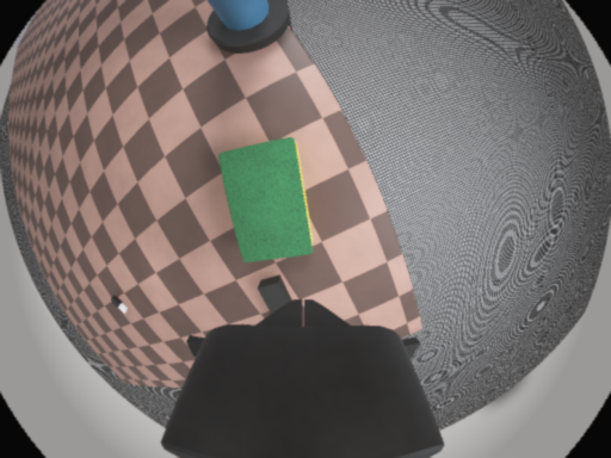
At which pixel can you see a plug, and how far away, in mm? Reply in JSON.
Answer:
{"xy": [118, 303], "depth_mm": 265}

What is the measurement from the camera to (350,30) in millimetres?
651

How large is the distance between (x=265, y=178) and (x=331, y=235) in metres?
0.09

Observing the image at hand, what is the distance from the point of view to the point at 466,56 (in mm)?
632

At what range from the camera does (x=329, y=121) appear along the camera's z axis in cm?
19.1

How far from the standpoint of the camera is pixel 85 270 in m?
0.26

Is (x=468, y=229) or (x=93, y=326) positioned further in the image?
(x=468, y=229)

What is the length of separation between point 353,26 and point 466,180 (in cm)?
90.7

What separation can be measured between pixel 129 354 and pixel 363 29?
142.3 cm

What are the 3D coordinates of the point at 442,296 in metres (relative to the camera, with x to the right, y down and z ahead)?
(0.806, 0.398, 1.050)

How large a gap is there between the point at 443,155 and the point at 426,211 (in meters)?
0.28

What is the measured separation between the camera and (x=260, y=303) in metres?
0.26

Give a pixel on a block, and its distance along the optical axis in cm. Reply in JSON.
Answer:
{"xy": [273, 292], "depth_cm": 23.0}

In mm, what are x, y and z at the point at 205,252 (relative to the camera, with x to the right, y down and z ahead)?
(-119, 28, 238)

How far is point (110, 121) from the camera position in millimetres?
184

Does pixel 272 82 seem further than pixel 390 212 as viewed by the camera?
No

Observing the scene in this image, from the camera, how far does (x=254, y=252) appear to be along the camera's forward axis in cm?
20.0

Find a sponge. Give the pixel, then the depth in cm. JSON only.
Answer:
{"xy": [267, 199], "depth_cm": 18.4}

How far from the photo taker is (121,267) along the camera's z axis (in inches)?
9.95

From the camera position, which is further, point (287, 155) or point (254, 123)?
point (254, 123)
